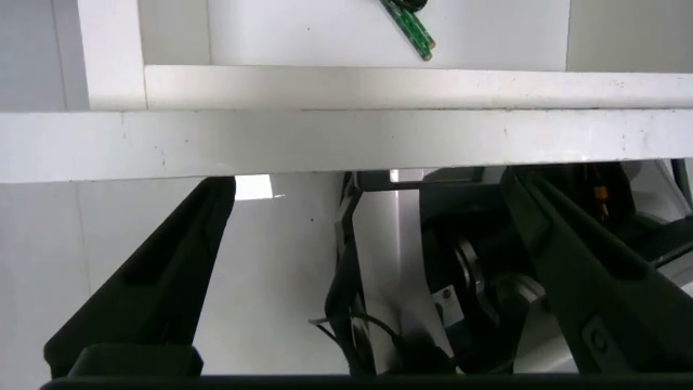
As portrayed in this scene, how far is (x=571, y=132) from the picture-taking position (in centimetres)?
11.8

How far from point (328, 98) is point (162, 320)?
0.263 feet

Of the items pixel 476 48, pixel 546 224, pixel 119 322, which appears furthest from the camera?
pixel 476 48

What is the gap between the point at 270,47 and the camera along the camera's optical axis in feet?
0.772

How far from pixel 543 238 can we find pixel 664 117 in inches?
3.18

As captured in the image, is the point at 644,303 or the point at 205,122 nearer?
the point at 644,303

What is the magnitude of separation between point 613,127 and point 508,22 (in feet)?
0.619

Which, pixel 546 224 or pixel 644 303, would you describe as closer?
pixel 644 303

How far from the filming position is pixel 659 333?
6.6cm

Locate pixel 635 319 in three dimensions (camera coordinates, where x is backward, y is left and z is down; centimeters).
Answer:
(-6.9, -5.8, 2.3)

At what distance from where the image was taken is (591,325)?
0.268 feet

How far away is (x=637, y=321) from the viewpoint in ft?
0.225

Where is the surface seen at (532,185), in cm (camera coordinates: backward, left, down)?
(-10.9, -5.9, -0.5)

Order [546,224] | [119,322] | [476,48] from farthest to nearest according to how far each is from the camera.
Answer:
[476,48] > [546,224] > [119,322]

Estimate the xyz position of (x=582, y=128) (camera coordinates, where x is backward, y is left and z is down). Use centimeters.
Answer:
(-11.9, -8.2, -2.5)

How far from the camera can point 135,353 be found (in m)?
0.064

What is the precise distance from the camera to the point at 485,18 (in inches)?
10.53

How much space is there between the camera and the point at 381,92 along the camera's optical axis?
0.120 meters

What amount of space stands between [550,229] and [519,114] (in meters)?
0.040

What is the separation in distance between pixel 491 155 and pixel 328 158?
0.053 m

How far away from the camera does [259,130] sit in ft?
0.326

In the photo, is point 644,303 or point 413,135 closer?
point 644,303

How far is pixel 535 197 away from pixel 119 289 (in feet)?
0.363
